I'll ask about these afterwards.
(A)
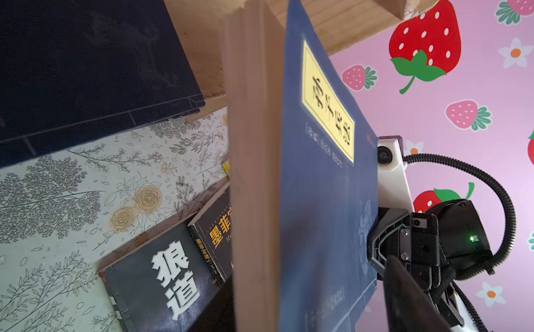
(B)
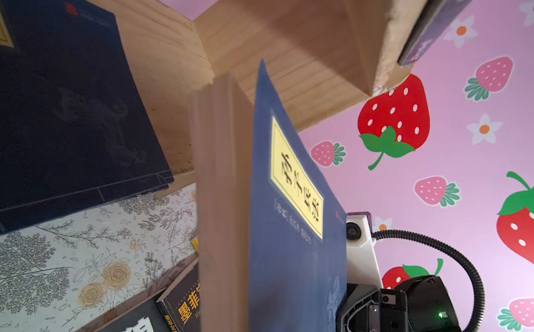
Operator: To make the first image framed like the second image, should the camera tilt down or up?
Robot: up
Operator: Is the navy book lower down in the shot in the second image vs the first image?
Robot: yes
